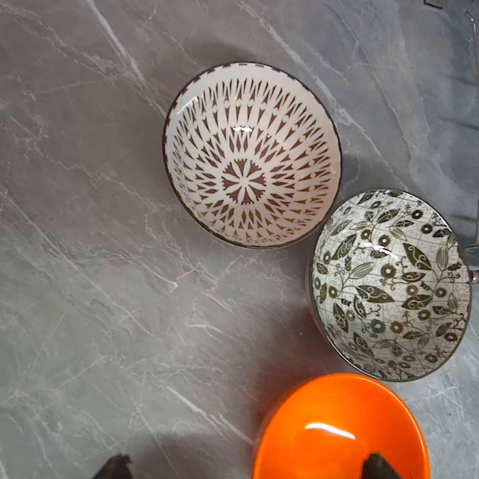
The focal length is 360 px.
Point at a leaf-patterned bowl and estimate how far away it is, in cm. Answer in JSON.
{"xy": [389, 271], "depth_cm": 28.0}
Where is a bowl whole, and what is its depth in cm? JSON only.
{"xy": [250, 136], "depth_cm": 26.4}
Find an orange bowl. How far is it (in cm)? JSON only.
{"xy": [343, 418], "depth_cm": 23.7}
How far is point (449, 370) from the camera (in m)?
0.30
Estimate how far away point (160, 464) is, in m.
0.24
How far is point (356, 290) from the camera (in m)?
0.28
